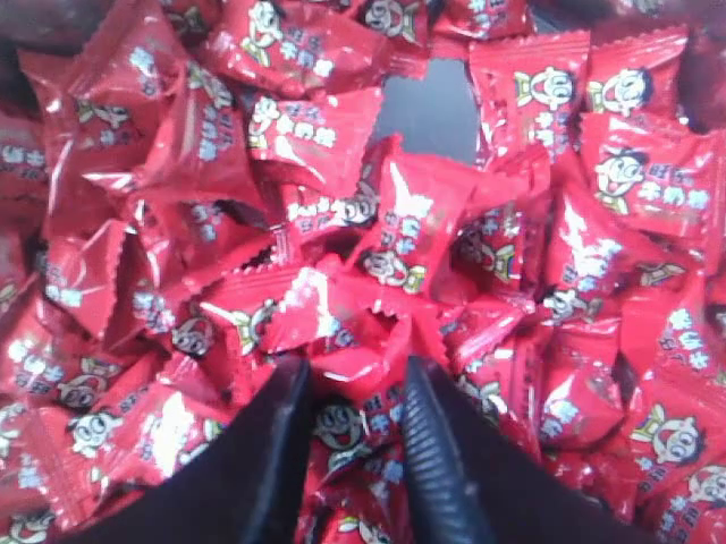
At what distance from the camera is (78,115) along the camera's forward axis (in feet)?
0.422

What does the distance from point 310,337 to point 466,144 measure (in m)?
0.066

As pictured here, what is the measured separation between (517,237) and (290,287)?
0.052 metres

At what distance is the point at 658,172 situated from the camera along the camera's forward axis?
0.124 meters

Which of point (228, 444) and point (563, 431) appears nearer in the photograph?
point (228, 444)

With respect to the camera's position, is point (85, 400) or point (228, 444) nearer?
point (228, 444)

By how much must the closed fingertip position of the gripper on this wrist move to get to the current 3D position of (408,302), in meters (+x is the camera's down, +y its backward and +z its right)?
(-0.020, 0.003, 0.011)

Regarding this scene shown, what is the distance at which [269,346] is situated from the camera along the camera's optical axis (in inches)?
4.84

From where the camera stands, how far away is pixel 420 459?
0.323 ft

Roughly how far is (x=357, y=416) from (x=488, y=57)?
92 millimetres

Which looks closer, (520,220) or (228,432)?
(228,432)

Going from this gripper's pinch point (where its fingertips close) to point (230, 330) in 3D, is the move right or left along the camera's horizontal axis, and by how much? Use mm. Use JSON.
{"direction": "left", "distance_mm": 30}

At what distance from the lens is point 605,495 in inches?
4.90

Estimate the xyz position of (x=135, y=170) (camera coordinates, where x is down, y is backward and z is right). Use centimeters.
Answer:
(-1.7, -12.7, -5.1)

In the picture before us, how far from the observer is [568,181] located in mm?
132

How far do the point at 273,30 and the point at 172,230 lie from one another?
5.2 cm

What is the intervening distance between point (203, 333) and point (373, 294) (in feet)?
0.148

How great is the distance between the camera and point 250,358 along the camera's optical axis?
0.415 ft

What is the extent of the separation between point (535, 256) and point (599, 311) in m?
0.021

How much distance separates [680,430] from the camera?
0.416 feet

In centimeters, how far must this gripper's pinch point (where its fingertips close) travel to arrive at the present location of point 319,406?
1.0

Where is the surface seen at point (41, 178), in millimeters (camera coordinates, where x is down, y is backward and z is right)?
(-16, -135, -76)

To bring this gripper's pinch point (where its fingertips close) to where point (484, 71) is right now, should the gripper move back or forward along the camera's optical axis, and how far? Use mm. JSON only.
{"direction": "forward", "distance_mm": 20}

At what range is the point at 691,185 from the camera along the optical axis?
0.122 m

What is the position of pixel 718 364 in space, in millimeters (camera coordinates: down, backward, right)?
(26, -127, 81)
